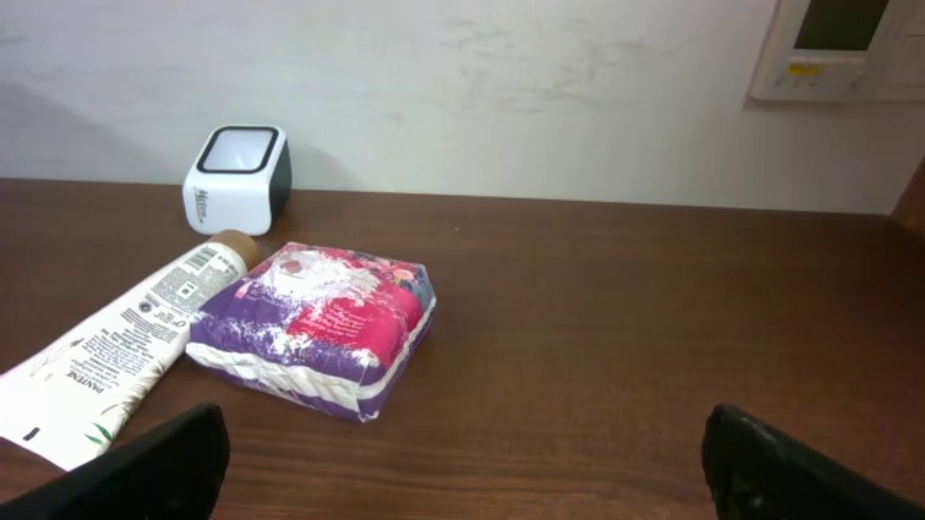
Prompt: To slide the white tube seen at [72, 392] away from the tan cap seen at [229, 237], which way should I push it, left or right, from the camera's view?
Response: left

Prompt: Trimming the image from the top edge downward, which of the tan cap seen at [229, 237] or the white tube seen at [72, 392] stays visible longer?
Response: the white tube

Prompt: In image coordinates where y increases downward, which object has the bigger y value: the white tube seen at [72, 392] or the tan cap seen at [229, 237]?
Response: the white tube

Prompt: Were the white tube seen at [72, 392] and the tan cap seen at [229, 237] swapped, would the camera then see the tan cap seen at [229, 237] to the right or left of the white tube seen at [72, 392]?
Response: left

Prompt: Suppose a depth-based mist overlay is applied to the picture. Which of the tan cap seen at [229, 237] or the white tube seen at [72, 392] would be hidden less by the mist?
Response: the white tube

